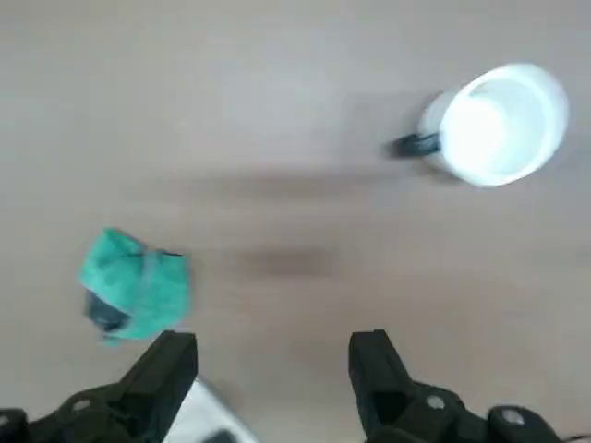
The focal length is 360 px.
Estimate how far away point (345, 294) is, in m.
0.424
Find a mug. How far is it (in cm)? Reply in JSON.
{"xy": [499, 125], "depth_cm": 35.5}
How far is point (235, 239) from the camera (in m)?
0.407
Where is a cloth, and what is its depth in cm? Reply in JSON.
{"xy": [134, 285], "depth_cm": 40.6}
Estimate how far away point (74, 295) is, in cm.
42.3
